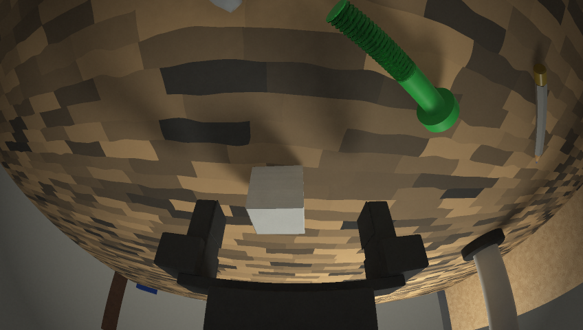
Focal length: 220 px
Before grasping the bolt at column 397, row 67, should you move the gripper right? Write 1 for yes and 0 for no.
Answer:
1
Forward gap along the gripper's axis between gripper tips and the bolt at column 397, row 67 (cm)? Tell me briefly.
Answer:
Something like 1.1cm.
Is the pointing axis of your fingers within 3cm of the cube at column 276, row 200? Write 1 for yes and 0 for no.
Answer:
1
